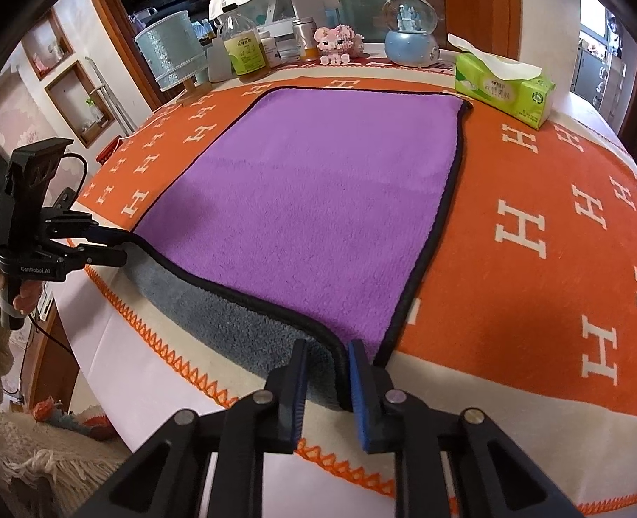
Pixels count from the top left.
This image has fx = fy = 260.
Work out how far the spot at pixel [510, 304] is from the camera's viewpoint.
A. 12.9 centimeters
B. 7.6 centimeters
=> A
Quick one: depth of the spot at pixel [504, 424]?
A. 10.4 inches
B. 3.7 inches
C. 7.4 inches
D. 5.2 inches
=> B
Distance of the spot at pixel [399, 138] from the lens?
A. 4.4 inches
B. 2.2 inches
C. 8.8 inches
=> C
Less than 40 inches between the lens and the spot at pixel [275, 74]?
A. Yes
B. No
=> A
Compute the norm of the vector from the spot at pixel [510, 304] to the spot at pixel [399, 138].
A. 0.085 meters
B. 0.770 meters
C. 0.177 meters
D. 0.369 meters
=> C
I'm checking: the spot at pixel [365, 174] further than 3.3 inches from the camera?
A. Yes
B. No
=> A
